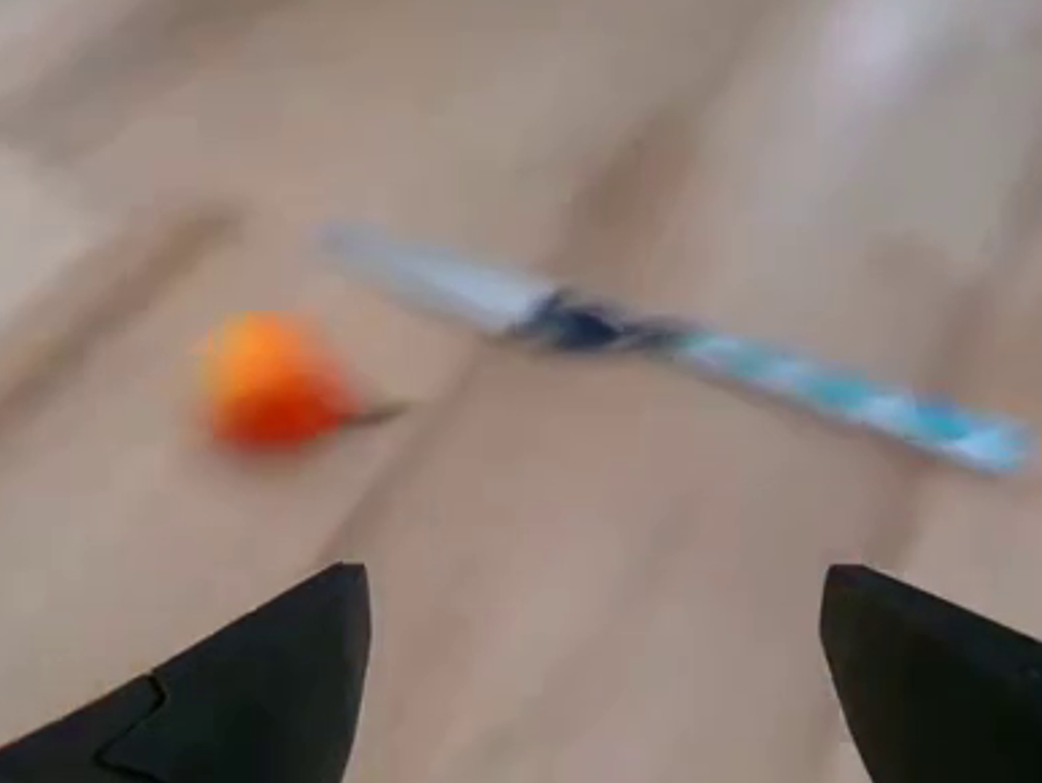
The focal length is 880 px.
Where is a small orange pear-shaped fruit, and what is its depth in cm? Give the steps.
Position in the image: (279, 400)
Endpoints: (235, 320), (296, 443)
Size in the image = sqrt((296 - 235)**2 + (443 - 320)**2) = 137 px
Physical size ~ 3.1 cm
Depth = focal length * physical size / size in the image = 880 * 3.1 / 137 = 19.9 cm
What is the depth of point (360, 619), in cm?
10.3
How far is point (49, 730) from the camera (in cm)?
6.6
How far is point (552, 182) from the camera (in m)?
0.276
